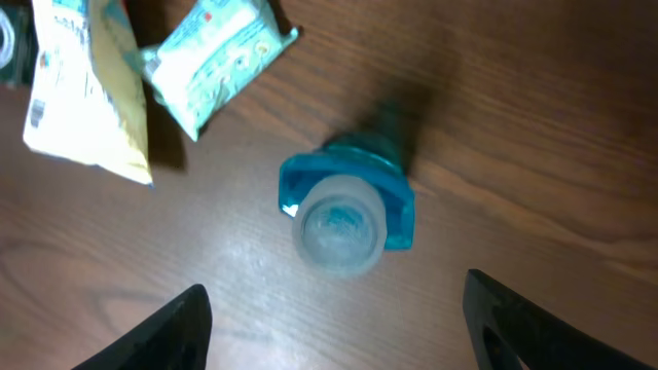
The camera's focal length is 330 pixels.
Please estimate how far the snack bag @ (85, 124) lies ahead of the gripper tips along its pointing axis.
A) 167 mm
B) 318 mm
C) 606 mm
A) 167 mm
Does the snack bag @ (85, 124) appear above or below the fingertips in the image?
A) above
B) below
A) above
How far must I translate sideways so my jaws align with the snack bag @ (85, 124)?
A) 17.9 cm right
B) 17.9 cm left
B) 17.9 cm left
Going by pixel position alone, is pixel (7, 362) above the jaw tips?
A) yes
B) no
B) no
